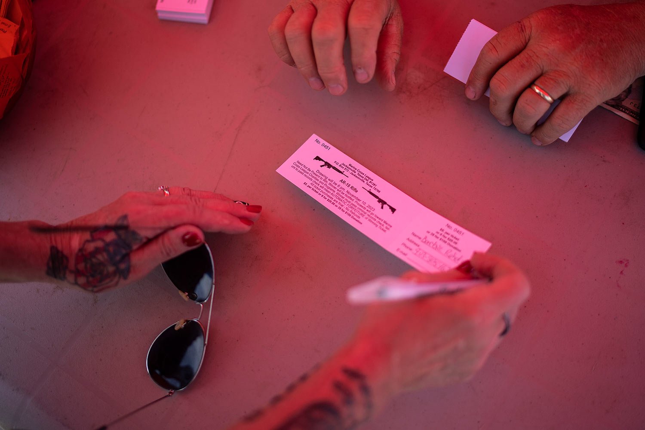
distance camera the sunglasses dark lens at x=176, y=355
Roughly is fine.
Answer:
It's about 37 cm away.
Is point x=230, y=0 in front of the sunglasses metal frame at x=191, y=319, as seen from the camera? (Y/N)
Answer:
N
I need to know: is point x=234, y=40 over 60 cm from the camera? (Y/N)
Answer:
N
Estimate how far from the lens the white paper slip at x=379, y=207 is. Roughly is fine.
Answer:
About 39 cm from the camera.
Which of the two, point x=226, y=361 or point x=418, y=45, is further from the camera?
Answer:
That would be point x=418, y=45.
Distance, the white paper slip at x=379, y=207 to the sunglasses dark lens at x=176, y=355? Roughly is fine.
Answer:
Best guess: 18 cm.
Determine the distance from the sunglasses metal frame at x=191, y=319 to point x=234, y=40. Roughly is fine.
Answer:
My estimate is 26 cm.
